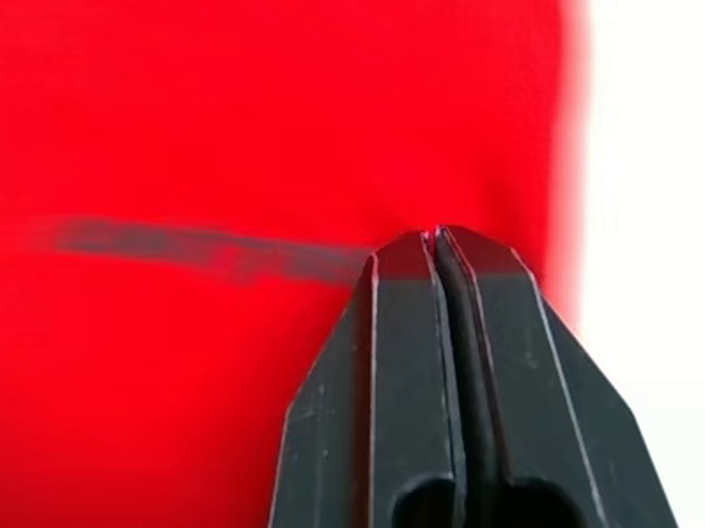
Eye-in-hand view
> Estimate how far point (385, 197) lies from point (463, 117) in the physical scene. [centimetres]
Around 1.9 centimetres.
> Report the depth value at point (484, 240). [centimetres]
It's roughly 8.3 centimetres from the lens.
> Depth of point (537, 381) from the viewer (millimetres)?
Looks like 62 millimetres.
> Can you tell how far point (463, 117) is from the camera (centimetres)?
Point (463, 117) sits about 10.8 centimetres away.
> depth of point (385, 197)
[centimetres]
Looks like 10.2 centimetres.
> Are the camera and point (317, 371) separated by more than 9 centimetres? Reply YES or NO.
NO
